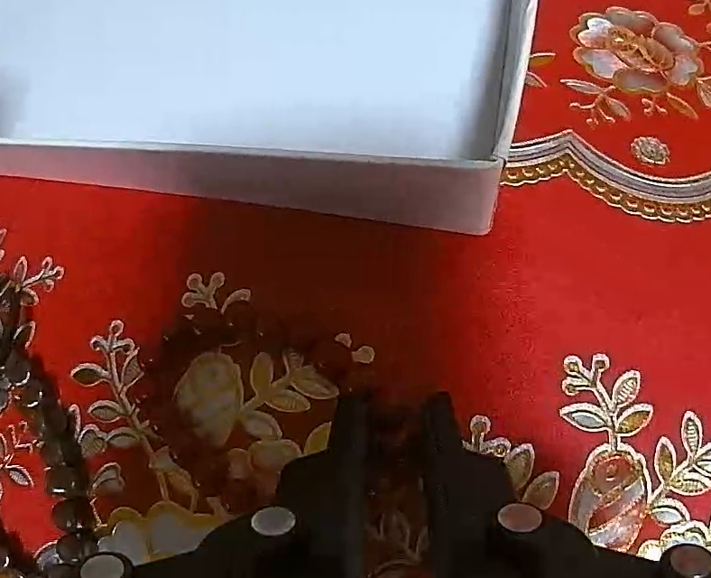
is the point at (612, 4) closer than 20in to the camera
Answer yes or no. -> Yes
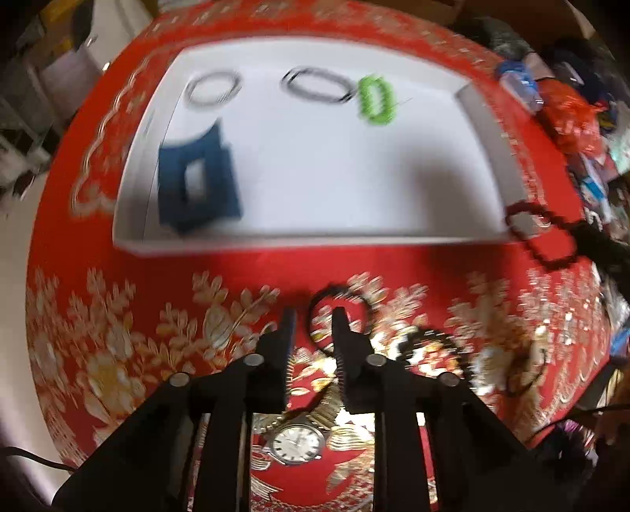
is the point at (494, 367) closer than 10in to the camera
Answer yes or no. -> Yes
